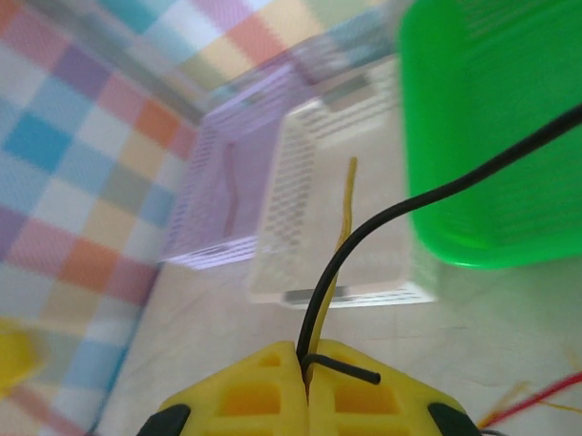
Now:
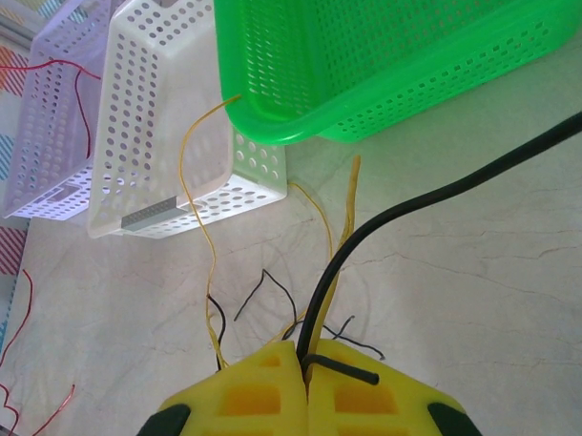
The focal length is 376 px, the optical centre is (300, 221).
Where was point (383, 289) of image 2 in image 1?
[541, 415]
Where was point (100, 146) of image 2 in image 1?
[263, 221]
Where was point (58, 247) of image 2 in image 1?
[189, 293]
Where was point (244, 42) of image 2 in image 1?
[426, 167]
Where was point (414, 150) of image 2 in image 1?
[580, 285]
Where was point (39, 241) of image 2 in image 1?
[171, 283]
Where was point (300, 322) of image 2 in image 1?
hidden
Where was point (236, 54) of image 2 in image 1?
[421, 178]
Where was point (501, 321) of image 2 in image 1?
out of view
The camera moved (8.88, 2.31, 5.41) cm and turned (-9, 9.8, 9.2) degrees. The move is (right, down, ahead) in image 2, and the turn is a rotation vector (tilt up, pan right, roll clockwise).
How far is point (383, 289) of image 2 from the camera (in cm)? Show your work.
Match in image 1: (541, 415)
Lens distortion: small
With the camera's turn undone = (541, 415) rotated by (9, -9.8, -9.2) degrees = (468, 303)
Disparity in x = 468 − 383 = 85 px
Pixels from centre = 468 − 300 = 168 px
Depth = (focal length × move right − pixels from centre × move ahead) / disparity = (376 × 8.88 − 168 × 5.41) / 85 = (3338.88 − 908.88) / 85 = 2430 / 85 = 28.6 cm
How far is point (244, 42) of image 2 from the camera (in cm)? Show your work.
Match in image 1: (426, 167)
Lens distortion: small
With the camera's turn undone = (426, 167) rotated by (9, -9.8, -9.2) degrees = (346, 94)
Disparity in x = 346 − 244 = 102 px
Pixels from centre = 346 − 300 = 46 px
Depth = (focal length × move right − pixels from centre × move ahead) / disparity = (376 × 8.88 − 46 × 5.41) / 102 = (3338.88 − 248.86) / 102 = 3090.02 / 102 = 30.3 cm
